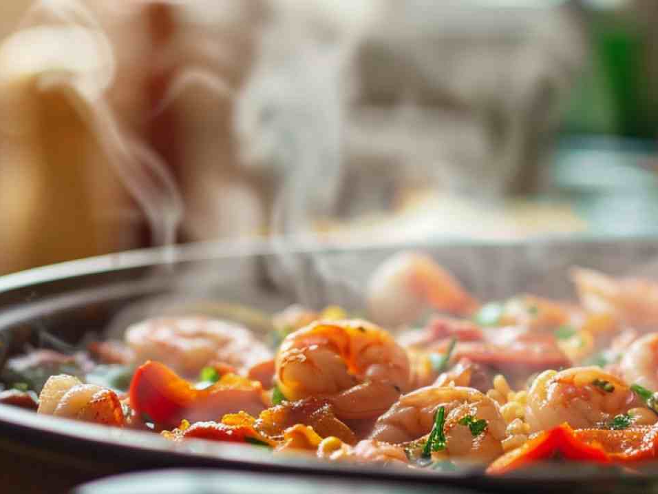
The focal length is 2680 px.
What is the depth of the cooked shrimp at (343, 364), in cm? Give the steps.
Endpoints: (274, 369), (411, 369)
Physical size ~ 3.9 cm
Apparent size = 411 - 274 = 137 px
Distance from the camera = focal length * physical size / apparent size = 2680 * 3.9 / 137 = 76.3 cm
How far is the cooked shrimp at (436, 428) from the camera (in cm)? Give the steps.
Endpoints: (373, 424), (505, 433)
Physical size ~ 3.6 cm
Apparent size = sqrt((505 - 373)**2 + (433 - 424)**2) = 132 px
Distance from the camera = focal length * physical size / apparent size = 2680 * 3.6 / 132 = 73.1 cm
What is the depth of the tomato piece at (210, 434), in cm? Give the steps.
Endpoints: (162, 432), (269, 443)
Physical size ~ 2.9 cm
Apparent size = sqrt((269 - 162)**2 + (443 - 432)**2) = 108 px
Distance from the camera = focal length * physical size / apparent size = 2680 * 2.9 / 108 = 72.0 cm
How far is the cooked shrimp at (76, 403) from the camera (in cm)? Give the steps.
Endpoints: (38, 396), (125, 414)
Physical size ~ 2.4 cm
Apparent size = sqrt((125 - 38)**2 + (414 - 396)**2) = 89 px
Distance from the camera = focal length * physical size / apparent size = 2680 * 2.4 / 89 = 72.3 cm
